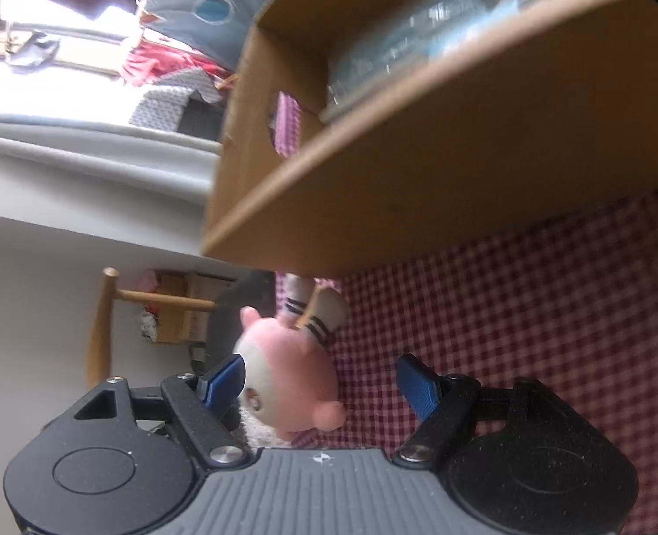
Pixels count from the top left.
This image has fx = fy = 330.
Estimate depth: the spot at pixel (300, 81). roughly 28.5 centimetres
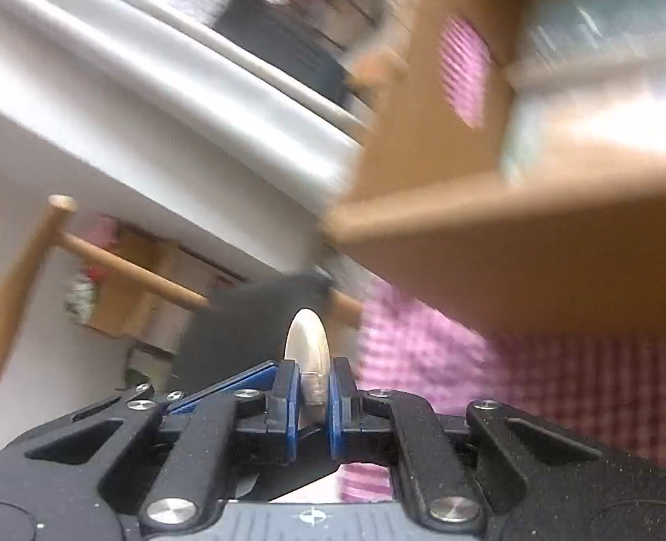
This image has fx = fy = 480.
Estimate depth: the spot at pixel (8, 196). roughly 122.7 centimetres
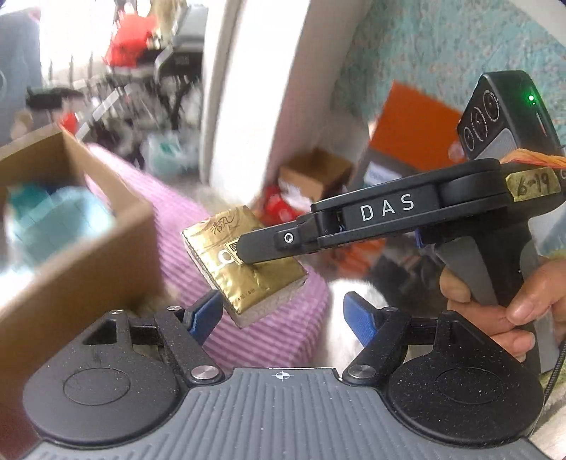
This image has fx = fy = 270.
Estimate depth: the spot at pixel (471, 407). roughly 3.8 centimetres
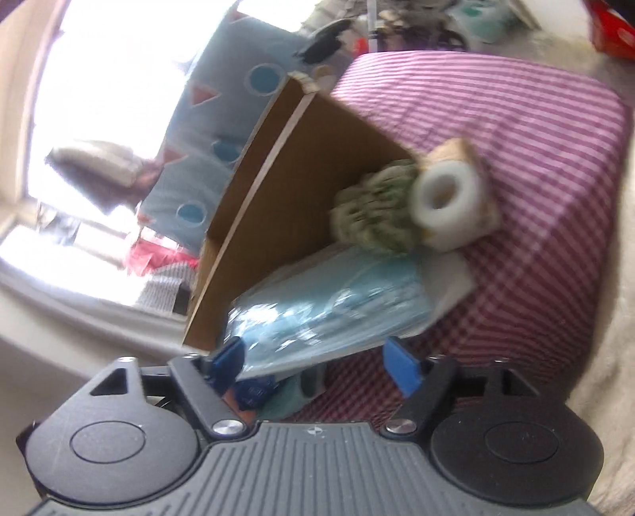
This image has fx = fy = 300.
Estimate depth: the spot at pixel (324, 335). roughly 20.4 centimetres
